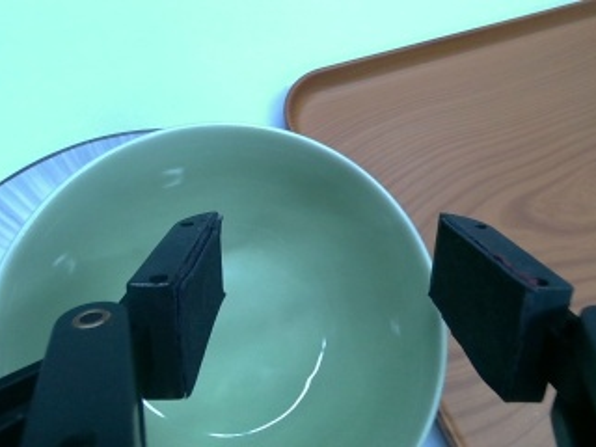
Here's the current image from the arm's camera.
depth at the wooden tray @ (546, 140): 244 millimetres.
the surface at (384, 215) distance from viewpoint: 134 millimetres.
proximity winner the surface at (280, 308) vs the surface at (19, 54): The surface at (280, 308).
